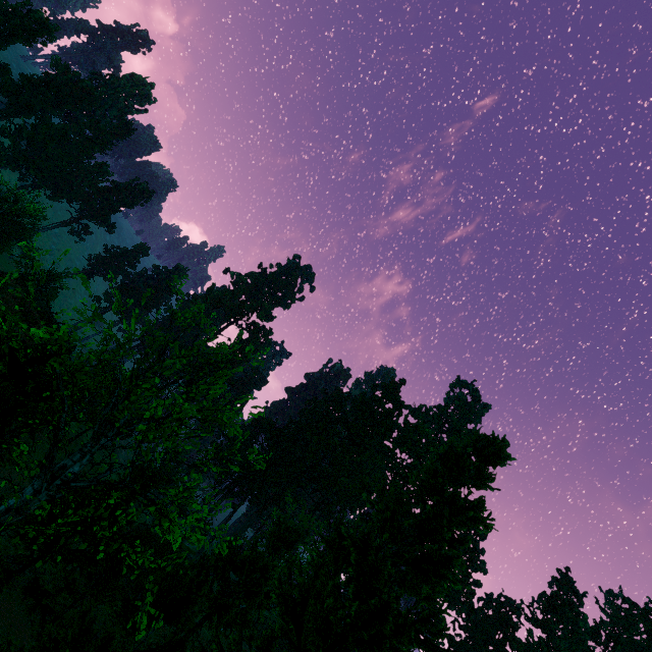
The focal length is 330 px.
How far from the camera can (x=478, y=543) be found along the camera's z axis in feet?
184

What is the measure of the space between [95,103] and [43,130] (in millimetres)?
12880

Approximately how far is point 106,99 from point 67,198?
24.5m

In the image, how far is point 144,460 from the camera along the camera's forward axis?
12.2 metres

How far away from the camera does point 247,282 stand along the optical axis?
75938 mm

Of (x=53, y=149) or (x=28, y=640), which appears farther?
(x=53, y=149)

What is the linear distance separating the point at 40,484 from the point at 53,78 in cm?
8689

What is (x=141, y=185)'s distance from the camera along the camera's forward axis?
252ft

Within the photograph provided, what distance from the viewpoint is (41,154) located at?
65188 millimetres

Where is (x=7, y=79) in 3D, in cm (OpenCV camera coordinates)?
(-5661, -4375, 5797)

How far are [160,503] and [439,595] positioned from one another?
14.0 metres

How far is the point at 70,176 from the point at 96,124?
11849mm

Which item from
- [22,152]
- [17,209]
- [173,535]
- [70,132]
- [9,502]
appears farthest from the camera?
[70,132]

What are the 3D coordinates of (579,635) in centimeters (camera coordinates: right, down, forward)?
(3582, 4375, 4612)

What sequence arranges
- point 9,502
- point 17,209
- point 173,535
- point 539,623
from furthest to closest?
1. point 539,623
2. point 17,209
3. point 9,502
4. point 173,535

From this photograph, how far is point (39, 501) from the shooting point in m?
10.0

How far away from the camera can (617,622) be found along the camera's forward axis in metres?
50.3

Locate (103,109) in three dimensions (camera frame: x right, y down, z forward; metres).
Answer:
(-46.77, -45.49, 68.50)

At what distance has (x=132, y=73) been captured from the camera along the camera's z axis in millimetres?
75812

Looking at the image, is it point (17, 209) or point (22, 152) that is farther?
point (22, 152)

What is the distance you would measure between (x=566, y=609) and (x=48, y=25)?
127109 mm

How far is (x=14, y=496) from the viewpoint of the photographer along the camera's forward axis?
27.4 feet

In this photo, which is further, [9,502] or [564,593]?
[564,593]
